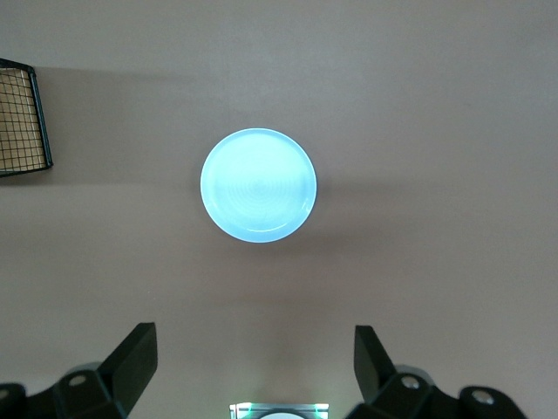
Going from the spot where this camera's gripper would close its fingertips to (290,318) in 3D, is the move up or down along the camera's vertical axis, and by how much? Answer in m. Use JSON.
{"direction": "down", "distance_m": 0.138}

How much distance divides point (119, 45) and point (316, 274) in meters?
0.486

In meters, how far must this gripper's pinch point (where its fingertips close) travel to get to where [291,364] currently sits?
0.540

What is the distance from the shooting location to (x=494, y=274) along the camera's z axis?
0.590 metres

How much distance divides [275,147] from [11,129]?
398 millimetres

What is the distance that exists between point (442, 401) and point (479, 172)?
21.05 inches

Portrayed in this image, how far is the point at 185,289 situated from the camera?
2.012 feet

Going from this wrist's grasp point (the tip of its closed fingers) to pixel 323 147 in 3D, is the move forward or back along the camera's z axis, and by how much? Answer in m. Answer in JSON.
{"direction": "forward", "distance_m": 0.379}

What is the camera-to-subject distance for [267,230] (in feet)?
1.886

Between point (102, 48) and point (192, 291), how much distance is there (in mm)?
423

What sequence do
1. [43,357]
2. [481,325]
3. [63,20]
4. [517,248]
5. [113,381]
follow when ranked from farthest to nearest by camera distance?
[43,357], [481,325], [517,248], [63,20], [113,381]

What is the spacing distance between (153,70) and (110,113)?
101mm

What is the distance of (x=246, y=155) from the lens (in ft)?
1.795

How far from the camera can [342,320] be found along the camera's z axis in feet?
2.039

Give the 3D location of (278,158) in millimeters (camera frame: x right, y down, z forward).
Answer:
(-4, -85, 547)

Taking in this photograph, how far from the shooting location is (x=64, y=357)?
658 millimetres

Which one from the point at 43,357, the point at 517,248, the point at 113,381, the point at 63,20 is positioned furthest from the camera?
the point at 43,357

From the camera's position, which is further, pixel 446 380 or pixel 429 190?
pixel 446 380

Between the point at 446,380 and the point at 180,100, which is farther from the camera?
the point at 446,380

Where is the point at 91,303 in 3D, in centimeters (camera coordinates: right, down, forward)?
(-35.4, 17.3, 62.6)

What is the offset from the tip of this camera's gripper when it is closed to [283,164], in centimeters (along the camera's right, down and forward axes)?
(1.5, -13.5, 38.5)

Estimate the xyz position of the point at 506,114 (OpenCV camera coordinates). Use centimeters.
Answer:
(35.2, -15.0, 52.1)

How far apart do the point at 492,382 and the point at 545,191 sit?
0.379 m

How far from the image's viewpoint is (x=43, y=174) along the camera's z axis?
565 millimetres

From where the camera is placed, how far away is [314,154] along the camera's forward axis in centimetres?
54.6

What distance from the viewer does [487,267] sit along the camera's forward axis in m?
0.587

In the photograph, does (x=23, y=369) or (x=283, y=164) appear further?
(x=23, y=369)
